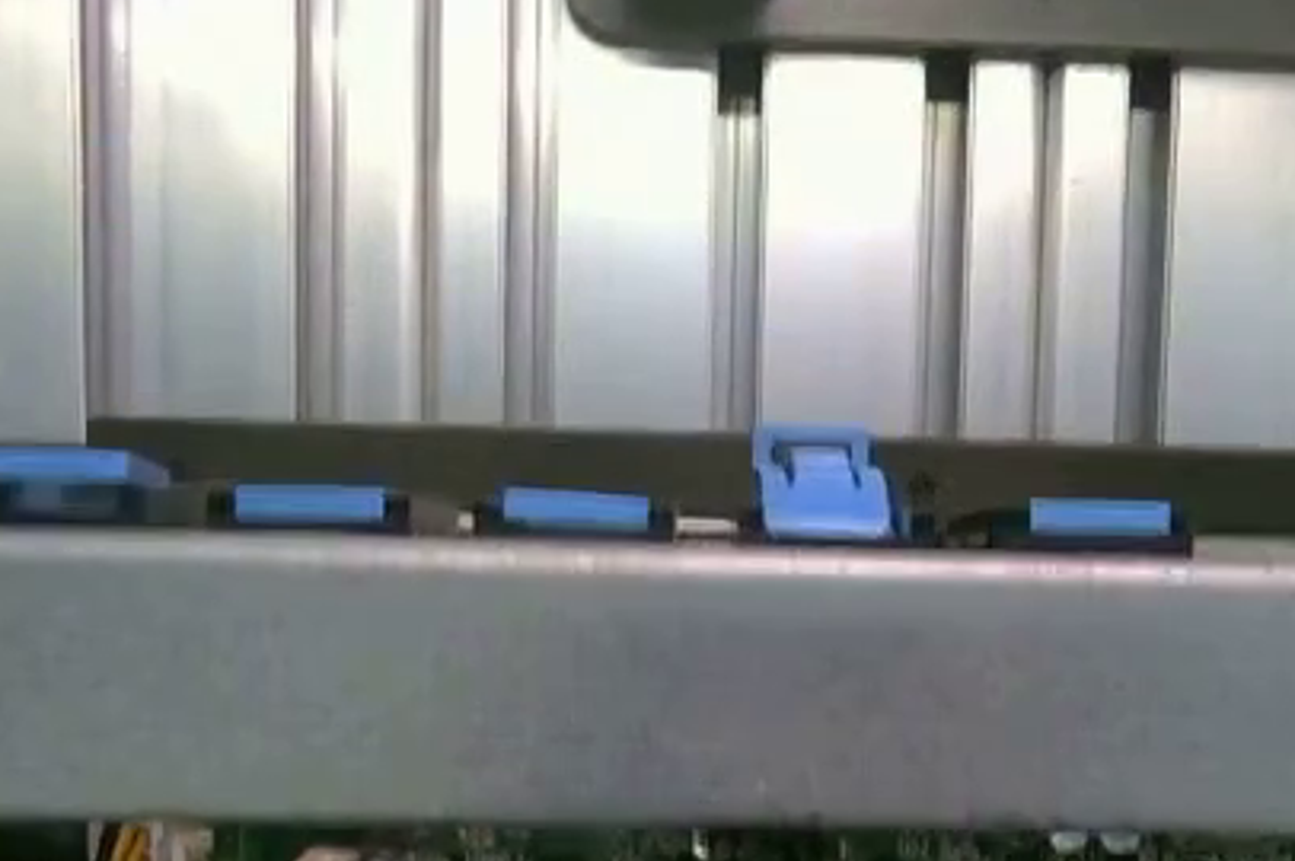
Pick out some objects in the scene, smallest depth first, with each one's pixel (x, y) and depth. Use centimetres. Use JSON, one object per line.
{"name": "blue plastic clip", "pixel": [1050, 518], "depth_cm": 9.9}
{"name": "blue plastic clip", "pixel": [814, 483], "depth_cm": 10.8}
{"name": "silver metal bar", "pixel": [840, 336], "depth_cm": 24.3}
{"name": "silver metal bar", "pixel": [996, 361], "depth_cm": 24.5}

